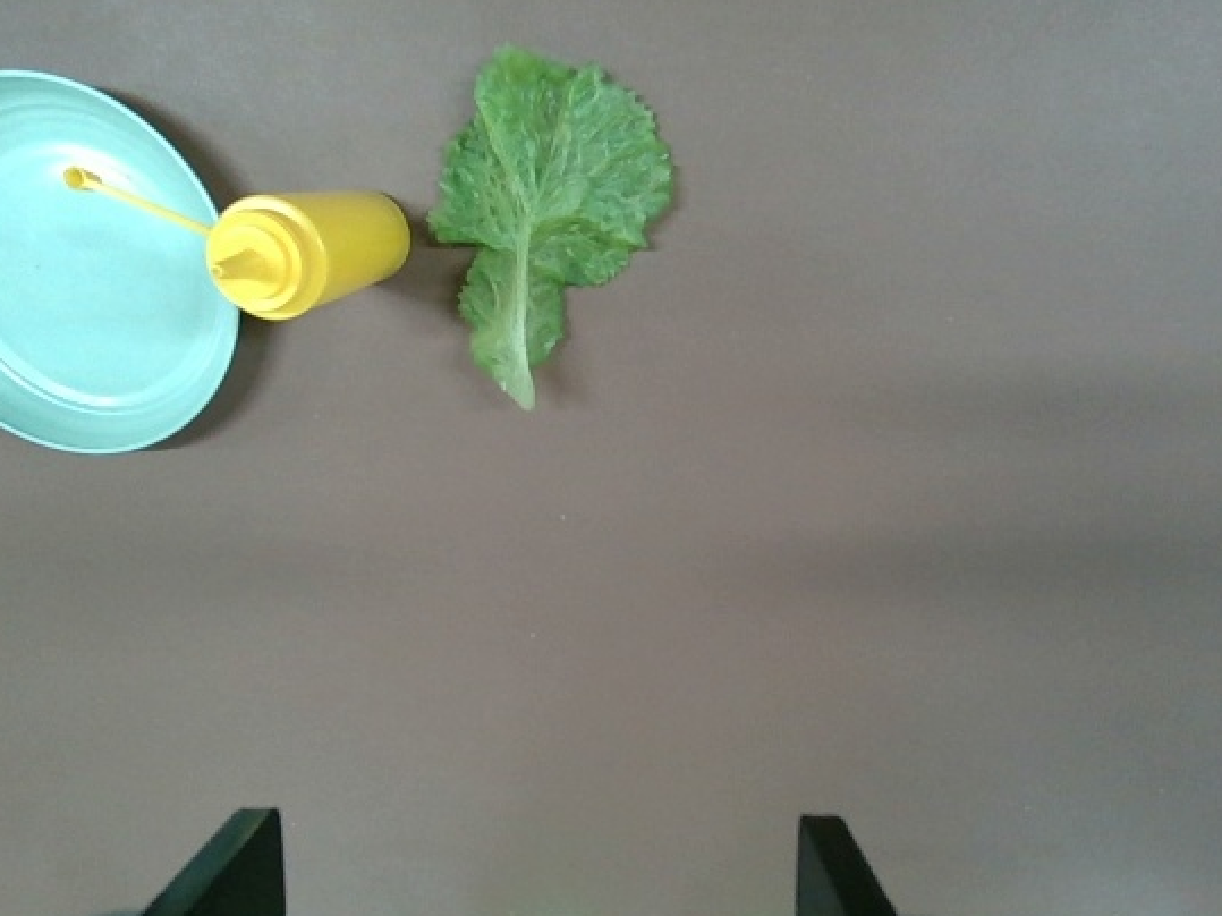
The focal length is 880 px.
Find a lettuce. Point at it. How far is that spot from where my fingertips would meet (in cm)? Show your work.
Where the fingertips would meet: pixel (549, 836), depth ≈ 16.4 cm
Lettuce: pixel (549, 196), depth ≈ 44.2 cm
Ahead = object depth - fingertip depth = 44.2 - 16.4 = 27.8 cm
Right of the fingertips ≈ -1.8 cm
Down from the fingertips ≈ -22.1 cm
Total distance = sqrt(ahead^2 + right^2 + down^2) = sqrt(27.8^2 + (-1.8)^2 + (-22.1)^2) = 35.6 cm
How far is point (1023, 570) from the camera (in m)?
0.52
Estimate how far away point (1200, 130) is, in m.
0.43
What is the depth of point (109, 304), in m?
0.49
